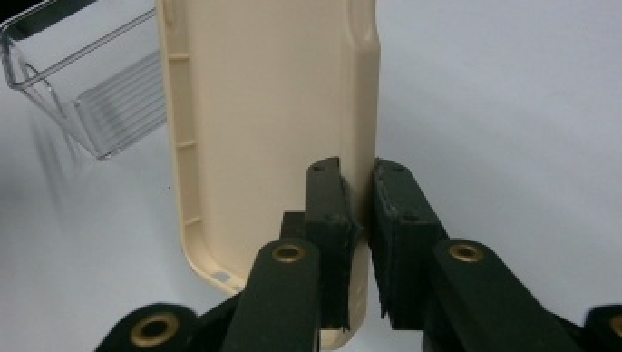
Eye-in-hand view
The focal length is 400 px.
Operator: Using depth, how far is the spot at (416, 267) from the spot at (563, 233) in cm?
Robot: 13.8 cm
Operator: How far away does the spot at (15, 205) sit from the point where this was shot in cm?
Robot: 27.6 cm
Operator: What's the as-the-crow-flies distance from the spot at (15, 205) to the spot at (597, 294) in cm?
Robot: 34.3 cm
Operator: what depth is the spot at (448, 28) at
Measure in cm.
Robot: 27.5 cm
Operator: How far into the scene is the spot at (597, 294), counting from the camera in cm?
Robot: 15.7 cm
Operator: When you look at this photo, can you tell me which of the two, the spot at (298, 15) or the spot at (563, 233), is positioned farther away from the camera that took it?
Robot: the spot at (563, 233)
Operator: Which would the camera see as farther away: the spot at (584, 191) or the spot at (416, 267)?
Robot: the spot at (584, 191)
